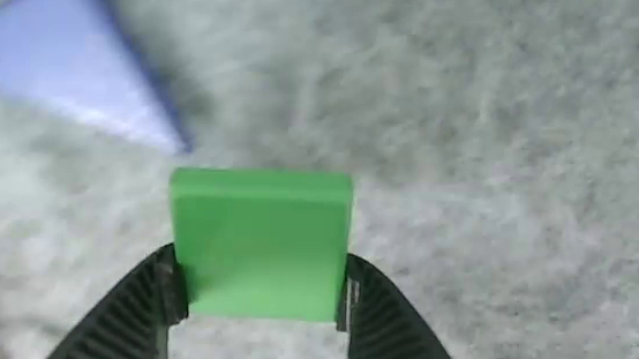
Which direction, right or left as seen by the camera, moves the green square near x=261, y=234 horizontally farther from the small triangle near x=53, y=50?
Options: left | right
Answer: right
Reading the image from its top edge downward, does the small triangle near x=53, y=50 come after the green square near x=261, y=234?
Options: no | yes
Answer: no
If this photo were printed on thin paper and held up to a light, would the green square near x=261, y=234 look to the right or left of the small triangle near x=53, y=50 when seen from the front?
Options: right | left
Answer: right
